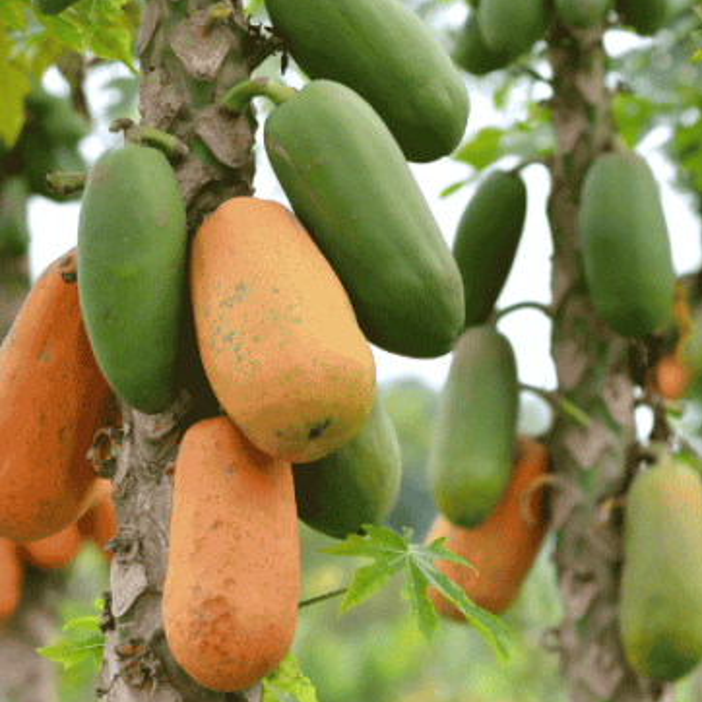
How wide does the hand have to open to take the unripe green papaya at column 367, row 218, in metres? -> 0.10
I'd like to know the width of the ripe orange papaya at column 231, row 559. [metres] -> 0.11
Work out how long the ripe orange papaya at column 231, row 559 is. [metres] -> 0.22
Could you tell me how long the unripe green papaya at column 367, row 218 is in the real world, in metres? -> 0.26
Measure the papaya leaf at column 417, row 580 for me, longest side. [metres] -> 0.18
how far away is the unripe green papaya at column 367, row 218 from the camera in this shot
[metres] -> 1.57
